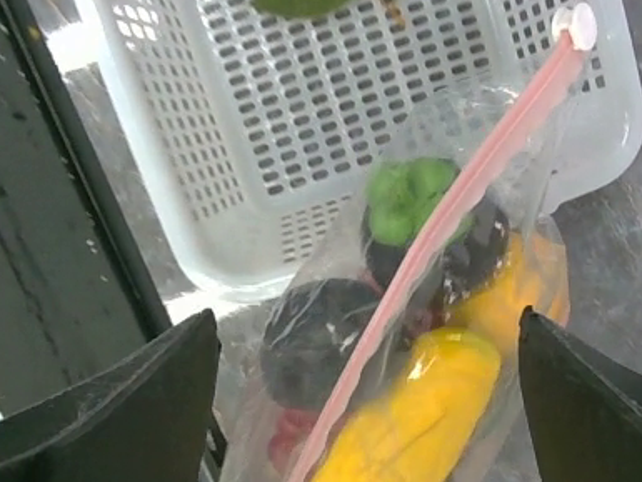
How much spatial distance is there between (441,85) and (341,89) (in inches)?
2.64

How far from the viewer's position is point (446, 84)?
1.414ft

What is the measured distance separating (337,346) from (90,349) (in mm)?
265

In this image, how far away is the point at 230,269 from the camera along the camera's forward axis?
0.355 meters

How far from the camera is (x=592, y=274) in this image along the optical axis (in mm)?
456

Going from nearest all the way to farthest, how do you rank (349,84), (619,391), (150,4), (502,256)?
1. (619,391)
2. (502,256)
3. (150,4)
4. (349,84)

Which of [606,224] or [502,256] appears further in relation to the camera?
[606,224]

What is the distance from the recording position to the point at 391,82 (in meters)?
0.431

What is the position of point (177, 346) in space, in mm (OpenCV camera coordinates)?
(-27, 20, 124)

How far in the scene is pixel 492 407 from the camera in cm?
27.9

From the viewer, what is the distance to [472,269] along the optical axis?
27.2 centimetres

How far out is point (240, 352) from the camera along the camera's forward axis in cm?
46.4

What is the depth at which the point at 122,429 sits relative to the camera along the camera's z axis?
9.4 cm

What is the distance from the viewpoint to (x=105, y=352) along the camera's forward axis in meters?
0.462

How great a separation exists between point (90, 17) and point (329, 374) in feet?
0.698

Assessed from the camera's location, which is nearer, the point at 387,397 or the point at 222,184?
the point at 387,397

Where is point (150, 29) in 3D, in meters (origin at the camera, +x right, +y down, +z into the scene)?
(-0.095, -0.119, 0.373)

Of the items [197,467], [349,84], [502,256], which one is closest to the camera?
[197,467]

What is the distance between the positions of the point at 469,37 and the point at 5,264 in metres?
0.345

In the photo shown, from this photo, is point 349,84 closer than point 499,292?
No

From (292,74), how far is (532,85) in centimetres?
25.3

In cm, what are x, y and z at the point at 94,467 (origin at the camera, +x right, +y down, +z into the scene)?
(-2.9, 2.9, 8.5)

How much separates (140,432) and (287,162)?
0.348 metres
